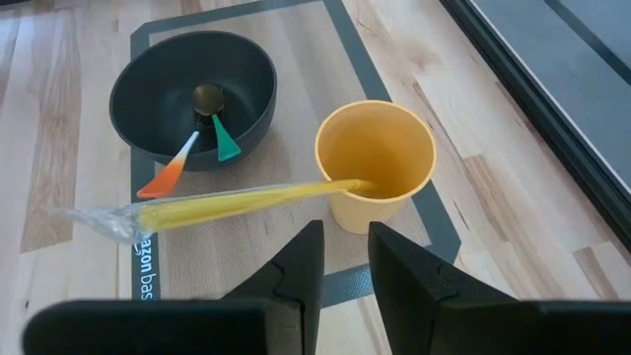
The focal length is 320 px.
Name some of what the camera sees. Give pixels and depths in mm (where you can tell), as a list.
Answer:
- yellow straw (246,200)
- green spoon (226,145): 243 mm
- black bowl (192,99): 335 mm
- yellow cup (375,157): 277 mm

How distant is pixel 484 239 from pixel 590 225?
10.0cm

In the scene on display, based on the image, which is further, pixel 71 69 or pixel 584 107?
pixel 584 107

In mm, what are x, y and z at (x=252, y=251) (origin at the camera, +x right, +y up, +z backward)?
(-58, -65, -289)

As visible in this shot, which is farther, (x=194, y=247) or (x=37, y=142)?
(x=37, y=142)

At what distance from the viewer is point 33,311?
0.270 meters

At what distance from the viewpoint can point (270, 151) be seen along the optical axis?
338 mm

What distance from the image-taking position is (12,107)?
1.219 ft

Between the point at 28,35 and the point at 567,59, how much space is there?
6.462 ft

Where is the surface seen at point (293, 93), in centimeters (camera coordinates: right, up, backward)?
(-2.8, 10.1, -37.4)

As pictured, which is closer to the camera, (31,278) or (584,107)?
(31,278)

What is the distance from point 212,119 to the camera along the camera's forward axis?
1.055ft

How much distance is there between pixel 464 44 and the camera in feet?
1.327

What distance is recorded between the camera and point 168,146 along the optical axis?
0.319 meters

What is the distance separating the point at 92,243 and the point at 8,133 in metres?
0.184

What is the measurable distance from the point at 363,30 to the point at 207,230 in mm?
318

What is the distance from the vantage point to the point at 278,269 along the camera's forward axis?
2.75 inches

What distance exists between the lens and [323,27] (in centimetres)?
42.5
